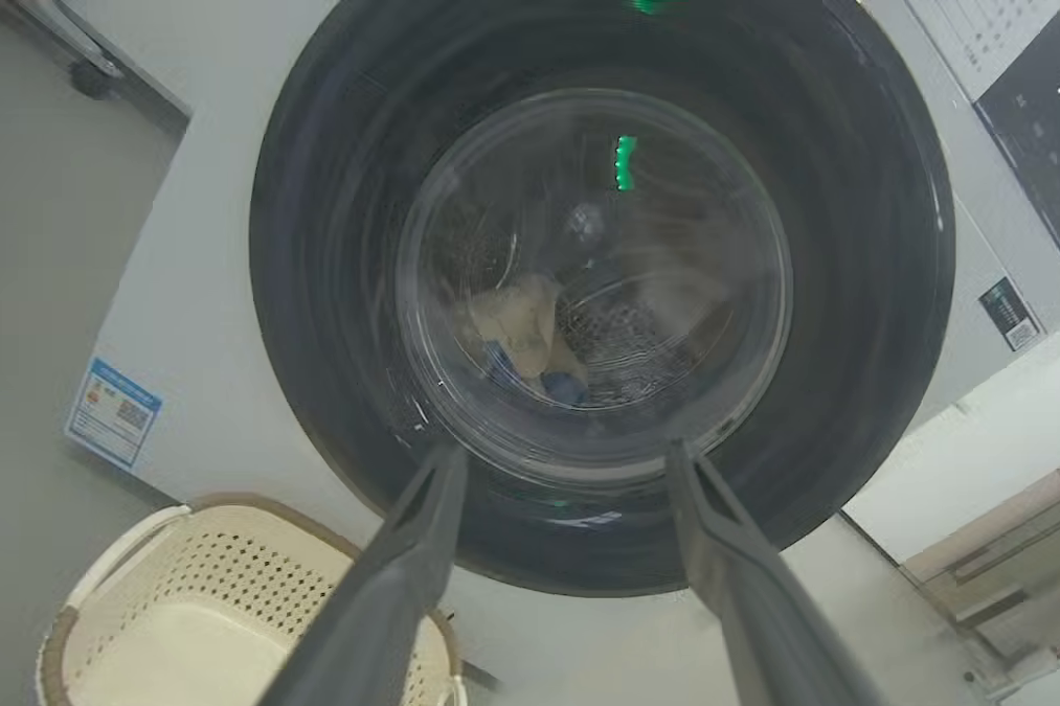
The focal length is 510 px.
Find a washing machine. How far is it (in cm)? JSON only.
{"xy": [770, 249], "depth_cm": 36.8}
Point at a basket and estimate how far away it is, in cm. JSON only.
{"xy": [199, 597], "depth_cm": 44.4}
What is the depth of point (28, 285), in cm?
46.7
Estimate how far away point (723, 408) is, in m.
0.42
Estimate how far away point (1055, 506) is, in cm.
277.6
